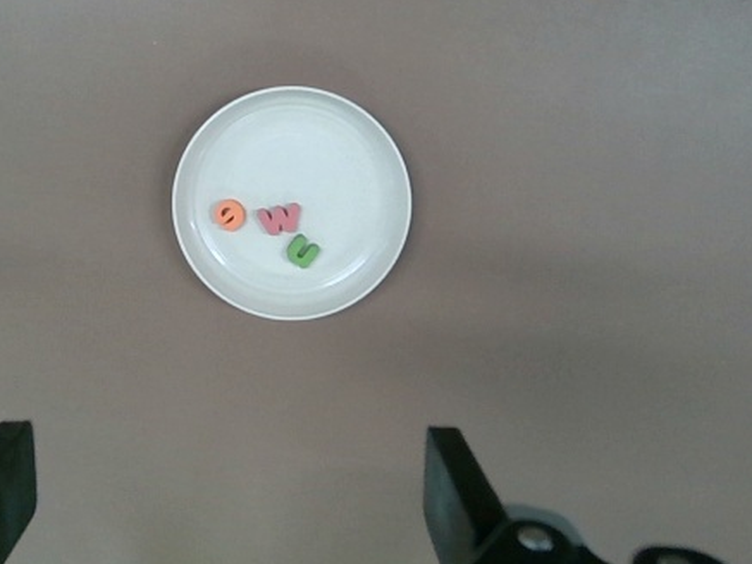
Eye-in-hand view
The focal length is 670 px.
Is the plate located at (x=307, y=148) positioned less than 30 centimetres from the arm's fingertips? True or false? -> False
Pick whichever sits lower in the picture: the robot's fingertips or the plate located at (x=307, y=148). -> The robot's fingertips
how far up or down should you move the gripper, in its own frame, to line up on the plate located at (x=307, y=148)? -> Up: 5.5 centimetres
